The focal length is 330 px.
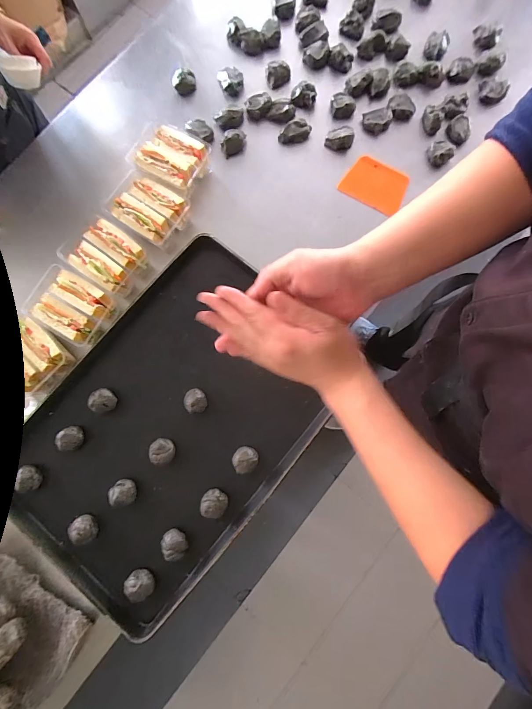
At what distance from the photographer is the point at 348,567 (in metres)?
1.261

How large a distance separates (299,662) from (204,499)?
121.9 centimetres

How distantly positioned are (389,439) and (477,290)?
0.162 meters

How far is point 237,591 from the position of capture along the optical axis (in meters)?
1.275

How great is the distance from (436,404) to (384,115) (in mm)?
636

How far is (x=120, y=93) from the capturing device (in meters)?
0.698

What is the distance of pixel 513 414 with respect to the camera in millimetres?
228

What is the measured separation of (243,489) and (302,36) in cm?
94.9

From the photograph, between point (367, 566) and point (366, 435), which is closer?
point (366, 435)

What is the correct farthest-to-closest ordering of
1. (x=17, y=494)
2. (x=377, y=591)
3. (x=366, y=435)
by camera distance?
(x=377, y=591), (x=17, y=494), (x=366, y=435)

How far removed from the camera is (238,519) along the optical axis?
1.896ft

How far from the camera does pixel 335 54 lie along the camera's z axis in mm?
725

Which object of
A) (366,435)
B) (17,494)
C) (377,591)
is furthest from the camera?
(377,591)

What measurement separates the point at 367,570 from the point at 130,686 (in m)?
1.015

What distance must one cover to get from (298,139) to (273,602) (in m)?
1.486

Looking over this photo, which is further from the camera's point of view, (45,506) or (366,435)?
(45,506)

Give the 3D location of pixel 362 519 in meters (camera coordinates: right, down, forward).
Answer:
(0.372, 0.642, 1.295)

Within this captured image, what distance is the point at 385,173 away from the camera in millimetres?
683

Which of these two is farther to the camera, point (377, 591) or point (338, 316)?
point (377, 591)

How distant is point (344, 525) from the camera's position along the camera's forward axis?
4.237ft

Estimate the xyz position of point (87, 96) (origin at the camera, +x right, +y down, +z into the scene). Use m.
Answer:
(-0.378, -0.545, 0.706)

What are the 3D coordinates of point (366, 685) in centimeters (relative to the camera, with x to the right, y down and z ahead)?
(38.1, 125.5, 126.8)

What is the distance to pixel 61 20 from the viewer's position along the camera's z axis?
1681 millimetres
